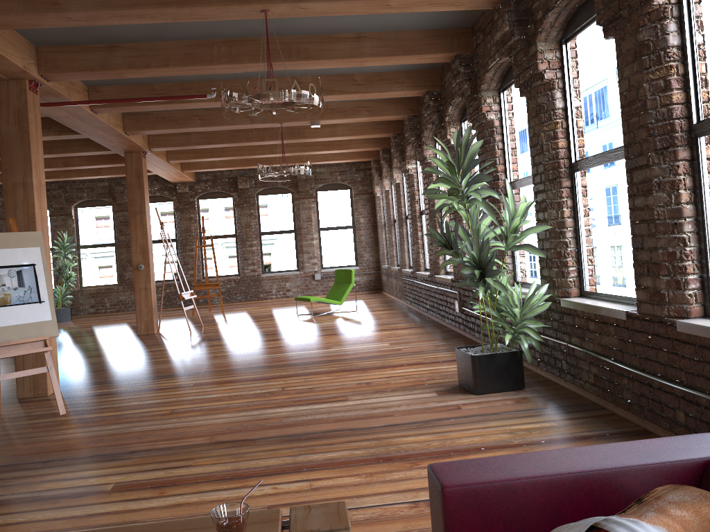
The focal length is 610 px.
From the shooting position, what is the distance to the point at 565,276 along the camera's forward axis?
15.8ft

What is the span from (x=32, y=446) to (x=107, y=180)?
11.7m

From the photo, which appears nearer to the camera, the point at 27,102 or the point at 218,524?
the point at 218,524

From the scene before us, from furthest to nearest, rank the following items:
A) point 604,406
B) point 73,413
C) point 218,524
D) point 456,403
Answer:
point 73,413
point 456,403
point 604,406
point 218,524

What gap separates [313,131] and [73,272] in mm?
7386

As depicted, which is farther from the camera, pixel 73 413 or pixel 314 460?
pixel 73 413

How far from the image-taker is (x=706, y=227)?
10.7 feet

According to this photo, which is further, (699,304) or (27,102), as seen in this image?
(27,102)

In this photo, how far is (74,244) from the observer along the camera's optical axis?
1439 centimetres

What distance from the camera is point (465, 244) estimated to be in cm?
481

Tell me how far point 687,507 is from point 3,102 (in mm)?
6460

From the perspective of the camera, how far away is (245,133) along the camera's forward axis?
34.5ft

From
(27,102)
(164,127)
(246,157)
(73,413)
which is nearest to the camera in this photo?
(73,413)

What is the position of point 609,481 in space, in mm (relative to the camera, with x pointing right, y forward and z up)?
(658, 1590, -632)

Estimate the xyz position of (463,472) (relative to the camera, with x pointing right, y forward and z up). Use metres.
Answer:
(0.29, 1.64, -0.63)

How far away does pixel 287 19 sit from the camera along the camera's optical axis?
18.9 feet

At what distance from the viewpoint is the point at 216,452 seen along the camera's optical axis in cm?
383

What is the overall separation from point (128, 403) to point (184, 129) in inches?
189

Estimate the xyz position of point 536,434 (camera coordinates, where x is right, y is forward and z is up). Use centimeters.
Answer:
(109, 371, -119)

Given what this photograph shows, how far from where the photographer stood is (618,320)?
12.9ft

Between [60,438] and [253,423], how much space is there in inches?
54.9

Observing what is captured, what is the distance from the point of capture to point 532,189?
18.5 feet

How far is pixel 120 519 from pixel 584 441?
2.51m
